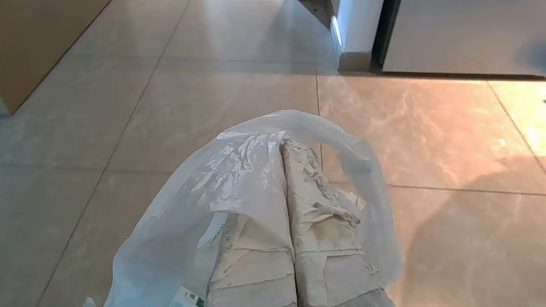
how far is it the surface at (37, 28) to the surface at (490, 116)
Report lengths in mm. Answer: 1572
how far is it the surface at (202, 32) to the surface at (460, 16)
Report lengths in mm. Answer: 984
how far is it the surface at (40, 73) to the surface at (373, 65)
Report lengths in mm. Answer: 1220
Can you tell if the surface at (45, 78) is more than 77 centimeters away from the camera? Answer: yes
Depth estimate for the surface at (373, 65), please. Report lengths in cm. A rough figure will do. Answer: 140
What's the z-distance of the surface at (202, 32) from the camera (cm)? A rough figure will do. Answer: 160
